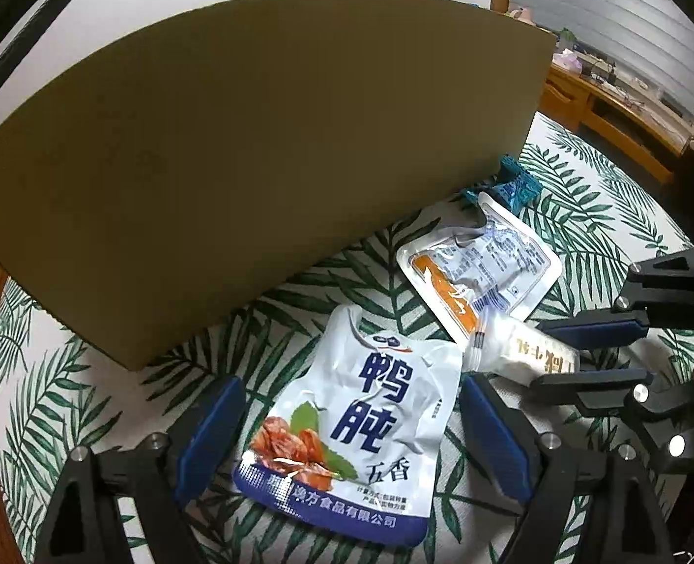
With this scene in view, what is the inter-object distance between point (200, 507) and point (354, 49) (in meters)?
0.172

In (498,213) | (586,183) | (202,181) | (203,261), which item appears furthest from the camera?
(586,183)

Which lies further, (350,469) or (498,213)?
(498,213)

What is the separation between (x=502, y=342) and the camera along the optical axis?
4.31 inches

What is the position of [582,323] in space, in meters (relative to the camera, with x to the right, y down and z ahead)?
(0.104, 0.017, 0.103)

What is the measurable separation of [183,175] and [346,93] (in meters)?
0.058

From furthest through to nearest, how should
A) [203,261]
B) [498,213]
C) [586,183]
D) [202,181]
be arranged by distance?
[586,183]
[498,213]
[203,261]
[202,181]

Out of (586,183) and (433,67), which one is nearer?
(433,67)

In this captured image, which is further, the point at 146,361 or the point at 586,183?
the point at 586,183

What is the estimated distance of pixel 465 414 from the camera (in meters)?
0.102

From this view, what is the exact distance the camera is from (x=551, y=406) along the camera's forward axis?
10.5cm

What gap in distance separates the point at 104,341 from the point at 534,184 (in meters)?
0.263

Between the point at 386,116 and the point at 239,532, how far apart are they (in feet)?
0.556

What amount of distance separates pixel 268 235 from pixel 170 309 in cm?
5.1

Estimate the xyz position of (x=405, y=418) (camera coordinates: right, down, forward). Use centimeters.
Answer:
(2.0, 4.6, 9.3)

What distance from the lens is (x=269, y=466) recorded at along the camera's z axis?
0.083m

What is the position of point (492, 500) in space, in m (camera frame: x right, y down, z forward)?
(0.056, 0.085, 0.084)

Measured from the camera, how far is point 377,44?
0.076m

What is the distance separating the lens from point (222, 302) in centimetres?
12.6

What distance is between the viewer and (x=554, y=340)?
0.109 metres

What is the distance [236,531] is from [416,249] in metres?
0.150

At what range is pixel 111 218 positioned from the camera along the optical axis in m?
0.067

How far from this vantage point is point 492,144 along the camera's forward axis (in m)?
0.165
